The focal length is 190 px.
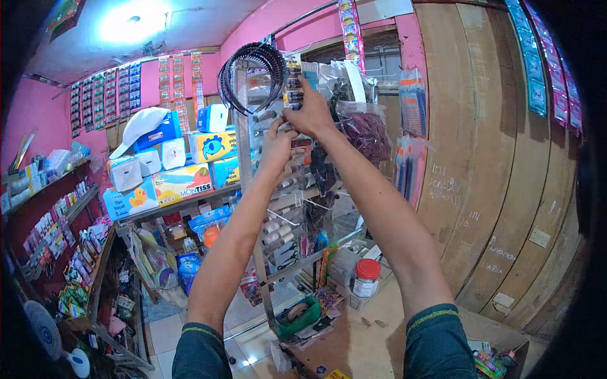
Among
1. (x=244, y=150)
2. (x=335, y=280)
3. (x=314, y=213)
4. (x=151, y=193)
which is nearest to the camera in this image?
(x=244, y=150)

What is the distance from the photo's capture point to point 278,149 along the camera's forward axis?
1.066 ft

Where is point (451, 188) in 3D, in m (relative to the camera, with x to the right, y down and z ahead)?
(0.625, -0.002, 0.590)

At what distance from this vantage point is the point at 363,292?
648 mm

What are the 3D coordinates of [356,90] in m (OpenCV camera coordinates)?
(0.150, -0.243, 0.416)

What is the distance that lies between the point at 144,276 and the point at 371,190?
0.81m

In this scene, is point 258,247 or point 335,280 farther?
point 335,280

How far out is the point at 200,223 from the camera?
0.65 m

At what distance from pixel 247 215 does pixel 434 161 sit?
71.6cm

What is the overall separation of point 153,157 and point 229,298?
1.711ft

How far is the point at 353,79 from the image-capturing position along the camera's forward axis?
16.15 inches

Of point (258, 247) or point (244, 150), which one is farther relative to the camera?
point (258, 247)

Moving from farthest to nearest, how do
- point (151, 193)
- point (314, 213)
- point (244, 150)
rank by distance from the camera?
1. point (314, 213)
2. point (151, 193)
3. point (244, 150)

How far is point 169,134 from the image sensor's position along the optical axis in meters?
0.55

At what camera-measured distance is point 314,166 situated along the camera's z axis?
1.885 feet

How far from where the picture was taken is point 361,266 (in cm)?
66.3

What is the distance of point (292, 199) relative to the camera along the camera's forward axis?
0.56 meters

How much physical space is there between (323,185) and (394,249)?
1.211ft

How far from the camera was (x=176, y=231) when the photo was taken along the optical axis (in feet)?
2.62

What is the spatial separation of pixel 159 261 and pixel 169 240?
315mm

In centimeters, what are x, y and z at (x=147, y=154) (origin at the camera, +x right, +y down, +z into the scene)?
(-48.7, -11.2, 49.1)

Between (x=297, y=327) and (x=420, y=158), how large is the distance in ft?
2.66
